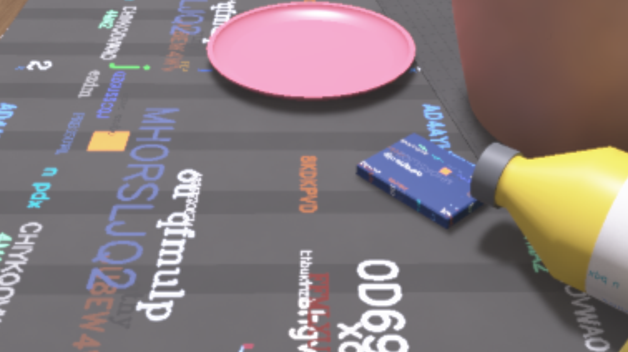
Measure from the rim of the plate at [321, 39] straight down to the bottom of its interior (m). 0.008
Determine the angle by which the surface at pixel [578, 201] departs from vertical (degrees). 44
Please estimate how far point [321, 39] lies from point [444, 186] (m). 0.196
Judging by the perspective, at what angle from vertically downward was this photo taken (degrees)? 54
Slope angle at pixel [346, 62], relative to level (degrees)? 0
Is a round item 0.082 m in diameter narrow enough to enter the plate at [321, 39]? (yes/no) Yes.
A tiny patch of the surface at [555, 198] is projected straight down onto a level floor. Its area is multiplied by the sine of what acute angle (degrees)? 33
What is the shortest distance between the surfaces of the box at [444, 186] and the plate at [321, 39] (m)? 0.051
